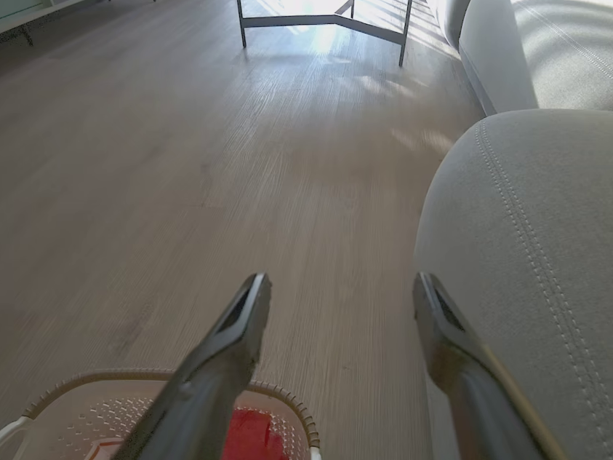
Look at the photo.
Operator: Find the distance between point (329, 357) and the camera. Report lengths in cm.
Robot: Approximately 54.5 cm.
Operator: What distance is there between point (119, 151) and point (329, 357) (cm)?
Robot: Somewhere around 81.3 cm.
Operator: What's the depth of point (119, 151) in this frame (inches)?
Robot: Looks like 39.6 in.
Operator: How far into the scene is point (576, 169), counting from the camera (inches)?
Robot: That's 11.2 in.
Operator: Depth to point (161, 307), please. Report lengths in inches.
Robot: 24.9 in.
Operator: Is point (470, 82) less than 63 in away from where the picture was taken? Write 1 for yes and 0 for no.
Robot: 1
